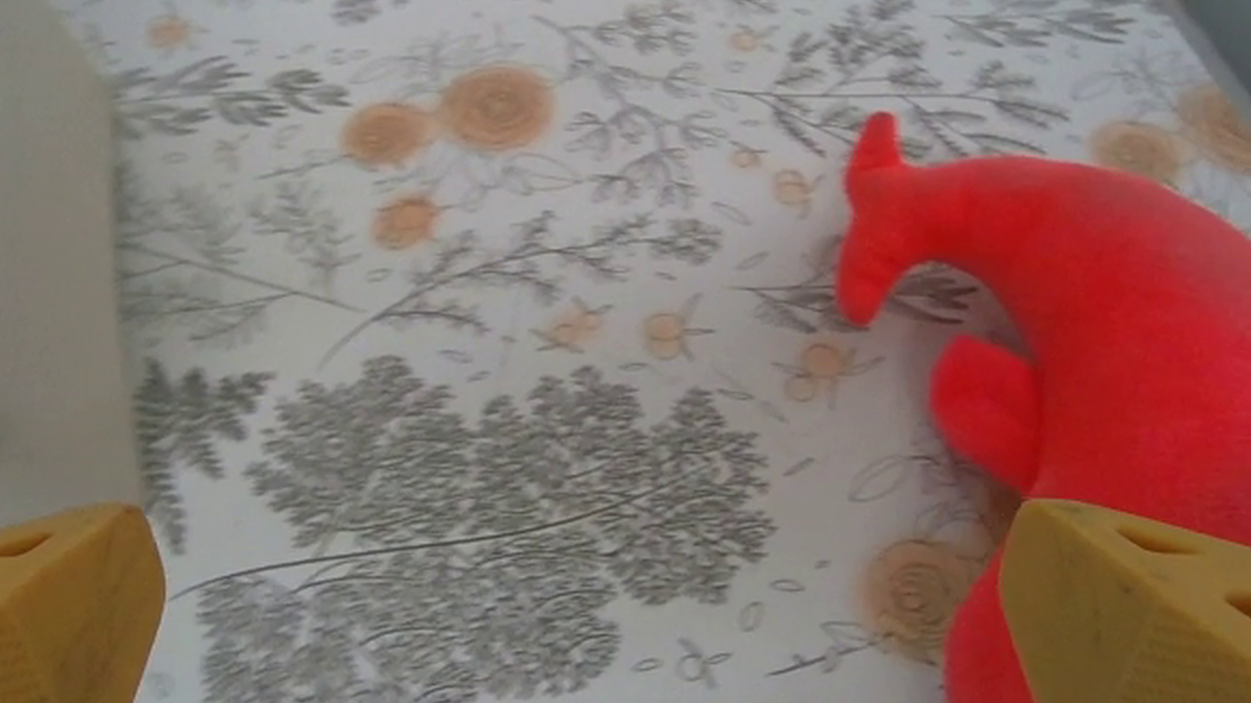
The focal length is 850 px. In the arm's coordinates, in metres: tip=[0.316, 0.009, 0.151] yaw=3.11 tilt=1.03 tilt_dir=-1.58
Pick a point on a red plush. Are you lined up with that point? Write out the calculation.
Red plush: at (1129, 289)
Going straight down, the gripper lands at: (603, 675)
Offset right in the image ≈ 0.124 m
Offset up in the image ≈ 0.073 m
Image right, in the arm's axes = (cos(yaw), sin(yaw)) = (cos(3.11), sin(3.11)) = (-1.000, 0.032)
Image up, in the arm's axes = (-sin(yaw), cos(yaw)) = (-0.032, -1.000)
Move = offset right · image right + offset up · image up = 0.124 · (-1.000, 0.032) + 0.073 · (-0.032, -1.000) = (-0.126, -0.069) m
New position = tip + move = (0.316, 0.009) + (-0.126, -0.069) = (0.190, -0.060) m
Length of the move = √((-0.126)² + (-0.069)²) = 0.144 m
Lined up (within 0.02 m)? 0.144 ≥ 0.02, so no
